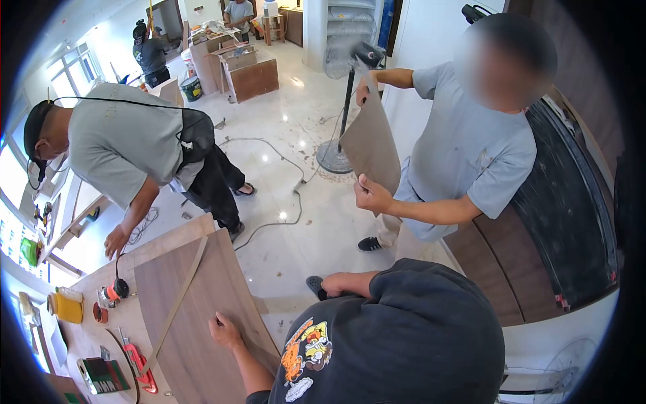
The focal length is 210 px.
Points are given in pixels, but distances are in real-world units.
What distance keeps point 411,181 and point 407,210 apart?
0.299 m

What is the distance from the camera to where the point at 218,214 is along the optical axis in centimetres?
109.9

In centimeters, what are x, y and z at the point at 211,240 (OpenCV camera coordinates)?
(-36.7, 12.9, 65.6)

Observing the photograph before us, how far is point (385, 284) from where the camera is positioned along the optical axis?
1.207ft

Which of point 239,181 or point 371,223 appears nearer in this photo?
point 239,181

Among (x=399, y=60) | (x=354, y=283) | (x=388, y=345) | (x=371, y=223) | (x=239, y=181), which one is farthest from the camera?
(x=371, y=223)

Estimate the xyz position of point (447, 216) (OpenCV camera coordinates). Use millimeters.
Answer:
(337, 33, 453)

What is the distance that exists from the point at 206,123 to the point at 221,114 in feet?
6.197

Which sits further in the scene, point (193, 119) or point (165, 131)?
point (193, 119)

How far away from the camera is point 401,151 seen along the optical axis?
1344 millimetres

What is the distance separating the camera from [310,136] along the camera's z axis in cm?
209.9

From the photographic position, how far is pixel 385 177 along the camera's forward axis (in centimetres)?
52.1

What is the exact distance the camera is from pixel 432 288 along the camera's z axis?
21.5cm

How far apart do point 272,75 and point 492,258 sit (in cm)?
307.2

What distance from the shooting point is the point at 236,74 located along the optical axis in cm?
205.5

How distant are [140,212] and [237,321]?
45.6cm

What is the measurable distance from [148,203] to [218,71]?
272.5cm

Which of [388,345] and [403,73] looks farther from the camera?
[403,73]

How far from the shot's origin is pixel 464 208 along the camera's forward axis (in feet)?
1.449

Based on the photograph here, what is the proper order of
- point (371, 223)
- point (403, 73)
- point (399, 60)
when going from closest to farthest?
point (403, 73)
point (399, 60)
point (371, 223)

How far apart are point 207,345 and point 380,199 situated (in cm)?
67.3

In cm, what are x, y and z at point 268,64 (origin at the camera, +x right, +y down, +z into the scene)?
(-60.0, -177.9, 216.7)

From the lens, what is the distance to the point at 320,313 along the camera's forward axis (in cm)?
38.5
